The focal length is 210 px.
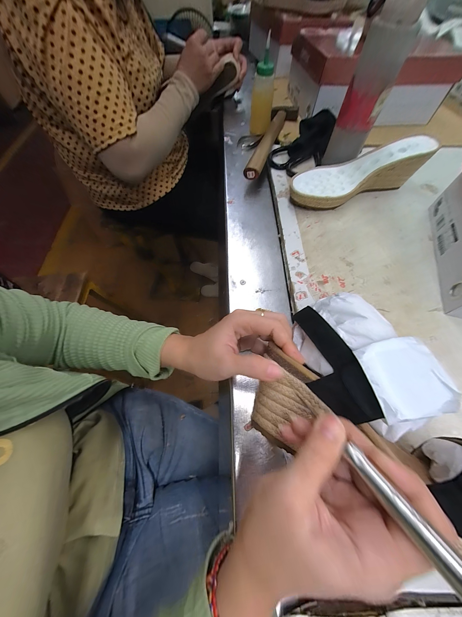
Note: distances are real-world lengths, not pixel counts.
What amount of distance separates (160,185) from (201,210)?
0.421 feet

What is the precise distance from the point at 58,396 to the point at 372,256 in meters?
0.406

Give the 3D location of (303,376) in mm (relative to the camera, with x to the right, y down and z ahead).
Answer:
(64, 60, 184)

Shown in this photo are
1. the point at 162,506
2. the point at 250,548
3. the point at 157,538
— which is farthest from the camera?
the point at 162,506

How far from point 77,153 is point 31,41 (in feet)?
0.626

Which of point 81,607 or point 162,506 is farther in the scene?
point 162,506

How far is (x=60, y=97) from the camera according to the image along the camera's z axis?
1.244 ft

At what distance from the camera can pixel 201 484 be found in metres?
0.314

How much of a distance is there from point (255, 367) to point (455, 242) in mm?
324

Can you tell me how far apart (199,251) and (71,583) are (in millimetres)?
1189

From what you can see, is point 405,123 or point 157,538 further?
point 405,123

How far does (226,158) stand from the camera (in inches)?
18.53

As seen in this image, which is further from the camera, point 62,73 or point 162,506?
point 62,73

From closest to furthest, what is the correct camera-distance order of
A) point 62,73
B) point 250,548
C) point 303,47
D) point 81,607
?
point 250,548 → point 81,607 → point 62,73 → point 303,47

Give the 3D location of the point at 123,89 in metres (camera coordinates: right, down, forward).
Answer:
(-0.207, -0.422, 0.403)

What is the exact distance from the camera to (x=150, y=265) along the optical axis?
4.039ft

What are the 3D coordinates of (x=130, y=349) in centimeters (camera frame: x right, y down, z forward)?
(-11.3, 4.6, 23.4)

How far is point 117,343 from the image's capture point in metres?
0.242

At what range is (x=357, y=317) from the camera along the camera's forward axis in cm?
17.5

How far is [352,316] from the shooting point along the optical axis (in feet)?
0.583

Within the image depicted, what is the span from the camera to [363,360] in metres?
0.153

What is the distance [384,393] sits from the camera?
144mm

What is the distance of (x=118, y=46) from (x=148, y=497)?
30.36 inches
